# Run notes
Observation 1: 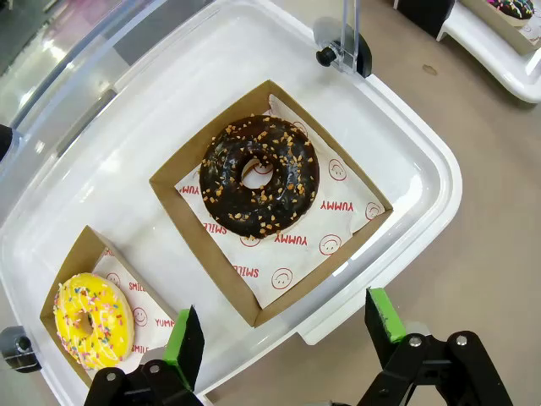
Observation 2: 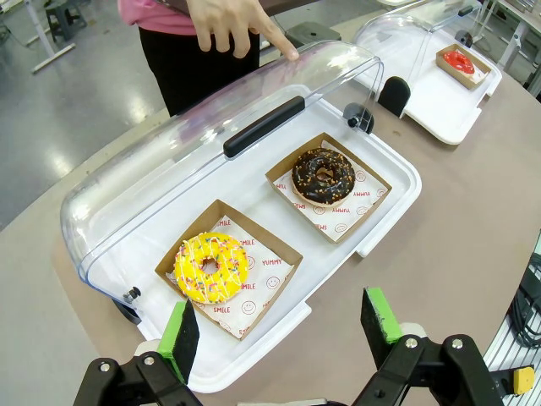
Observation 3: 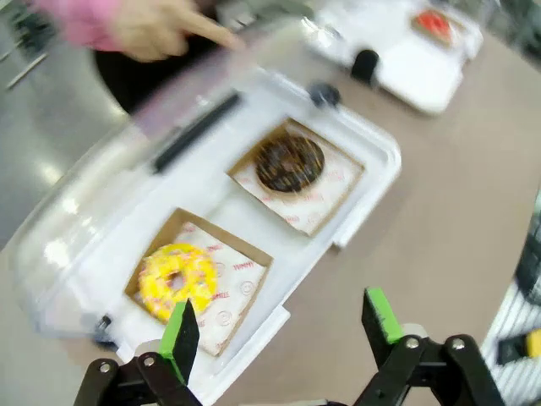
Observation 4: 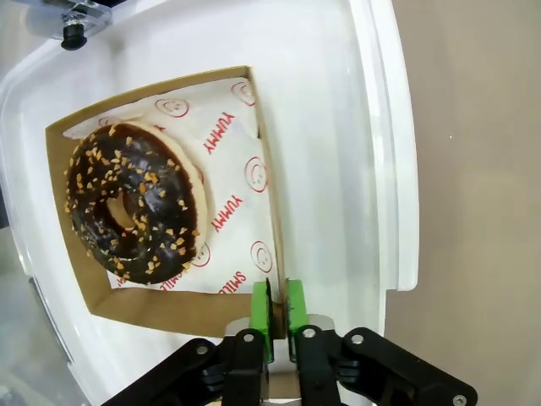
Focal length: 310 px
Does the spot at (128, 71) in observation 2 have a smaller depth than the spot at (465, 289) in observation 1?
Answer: No
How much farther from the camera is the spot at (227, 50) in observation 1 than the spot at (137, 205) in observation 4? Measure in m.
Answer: 0.133 metres
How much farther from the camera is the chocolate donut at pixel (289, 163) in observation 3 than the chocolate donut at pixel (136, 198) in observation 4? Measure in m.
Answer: 0.255 metres
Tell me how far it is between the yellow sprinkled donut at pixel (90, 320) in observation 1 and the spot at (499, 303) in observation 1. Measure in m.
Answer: 0.374 metres
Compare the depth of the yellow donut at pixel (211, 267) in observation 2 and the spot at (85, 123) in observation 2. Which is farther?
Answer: The spot at (85, 123) in observation 2
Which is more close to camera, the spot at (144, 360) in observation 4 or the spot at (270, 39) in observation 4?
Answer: The spot at (270, 39) in observation 4
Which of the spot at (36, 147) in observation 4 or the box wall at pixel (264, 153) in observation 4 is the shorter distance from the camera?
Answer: The box wall at pixel (264, 153) in observation 4
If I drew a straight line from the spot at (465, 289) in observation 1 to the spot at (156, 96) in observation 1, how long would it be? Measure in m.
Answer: 0.340 metres
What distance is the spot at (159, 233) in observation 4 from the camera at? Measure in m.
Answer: 0.145 metres
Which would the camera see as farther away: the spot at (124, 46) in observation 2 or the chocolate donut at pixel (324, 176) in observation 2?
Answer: The spot at (124, 46) in observation 2
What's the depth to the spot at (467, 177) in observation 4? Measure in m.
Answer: 0.138 metres
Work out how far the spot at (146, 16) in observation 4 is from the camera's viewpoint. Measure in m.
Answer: 0.135 metres
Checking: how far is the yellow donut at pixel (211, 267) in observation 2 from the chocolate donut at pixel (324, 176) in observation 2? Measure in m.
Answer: 0.203 metres
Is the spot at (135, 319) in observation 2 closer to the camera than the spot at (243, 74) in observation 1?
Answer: No
